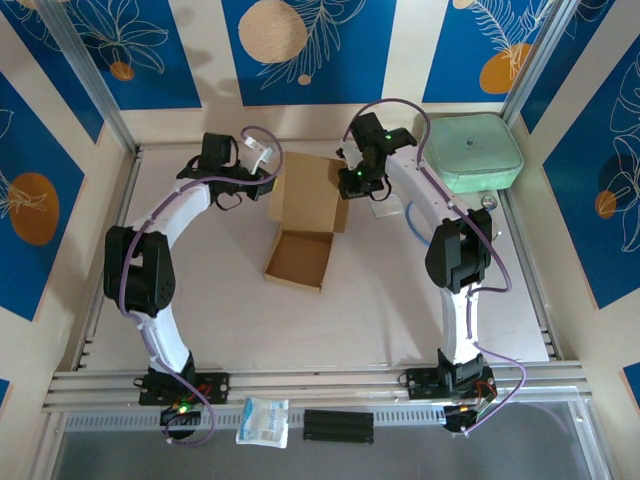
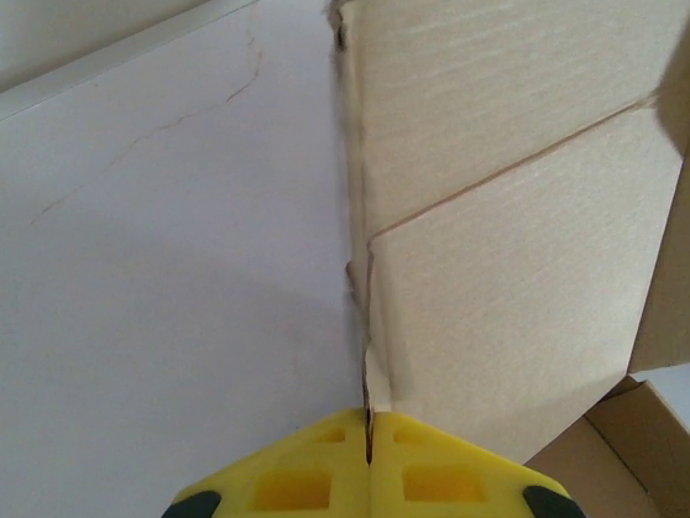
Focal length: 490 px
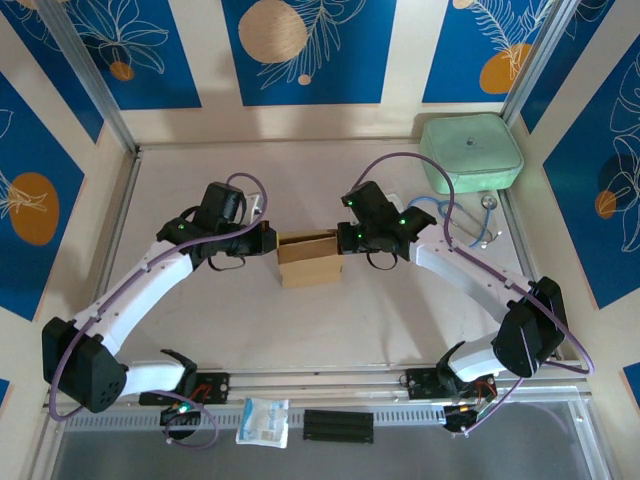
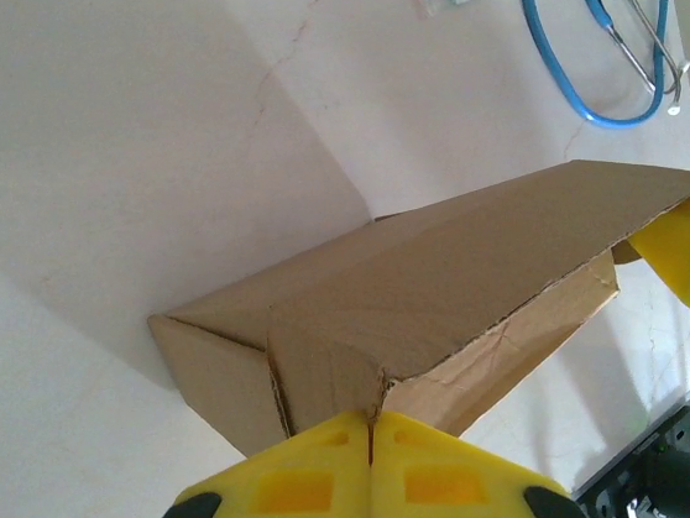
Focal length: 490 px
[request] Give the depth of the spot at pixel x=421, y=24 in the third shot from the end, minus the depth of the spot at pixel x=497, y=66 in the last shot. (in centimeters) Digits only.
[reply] -31.1
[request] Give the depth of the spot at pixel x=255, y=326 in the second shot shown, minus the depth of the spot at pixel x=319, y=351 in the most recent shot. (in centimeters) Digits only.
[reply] 16.2
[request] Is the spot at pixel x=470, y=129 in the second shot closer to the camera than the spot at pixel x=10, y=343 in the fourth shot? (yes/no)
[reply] Yes
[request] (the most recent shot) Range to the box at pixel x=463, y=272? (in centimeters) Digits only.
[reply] 12.4
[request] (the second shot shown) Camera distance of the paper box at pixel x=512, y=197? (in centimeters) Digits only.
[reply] 12.0
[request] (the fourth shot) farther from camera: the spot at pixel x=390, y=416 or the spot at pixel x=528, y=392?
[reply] spot at pixel x=528, y=392
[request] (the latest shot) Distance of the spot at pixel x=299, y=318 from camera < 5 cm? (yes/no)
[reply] No
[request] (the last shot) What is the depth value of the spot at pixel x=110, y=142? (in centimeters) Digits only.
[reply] 24.5
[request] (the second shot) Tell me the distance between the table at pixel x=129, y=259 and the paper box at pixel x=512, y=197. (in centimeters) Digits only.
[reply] 22.6
